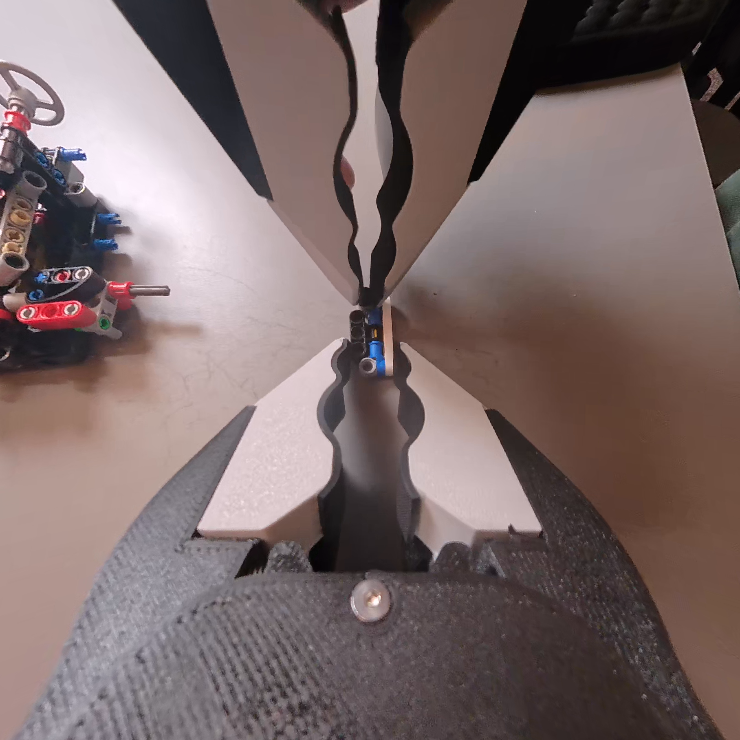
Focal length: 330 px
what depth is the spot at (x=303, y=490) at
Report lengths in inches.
The depth is 3 inches.
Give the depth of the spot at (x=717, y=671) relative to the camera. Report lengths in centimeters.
Maybe 12 centimeters.
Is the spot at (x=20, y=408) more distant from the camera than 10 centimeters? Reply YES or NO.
YES
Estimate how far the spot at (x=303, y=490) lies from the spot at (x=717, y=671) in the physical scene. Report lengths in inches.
Close to 7 inches.
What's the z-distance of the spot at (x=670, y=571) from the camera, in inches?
The depth is 5 inches.
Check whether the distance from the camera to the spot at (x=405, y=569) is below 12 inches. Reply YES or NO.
YES
